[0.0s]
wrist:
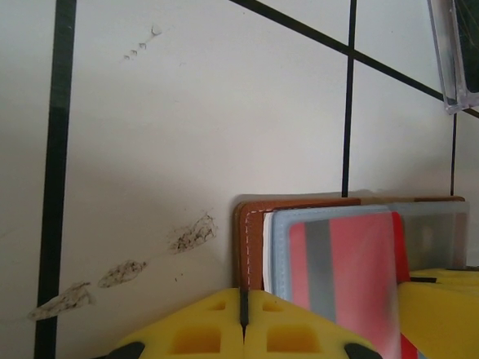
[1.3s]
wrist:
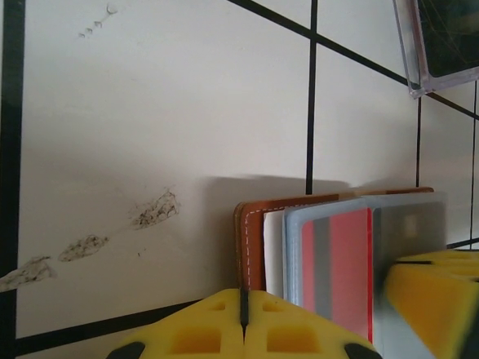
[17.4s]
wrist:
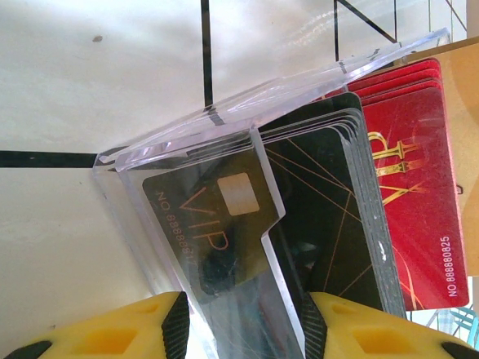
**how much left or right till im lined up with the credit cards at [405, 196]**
right: 54 millimetres

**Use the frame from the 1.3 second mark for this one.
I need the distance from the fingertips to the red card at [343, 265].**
about 45 millimetres

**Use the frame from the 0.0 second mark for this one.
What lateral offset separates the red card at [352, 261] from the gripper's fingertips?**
right: 37 millimetres

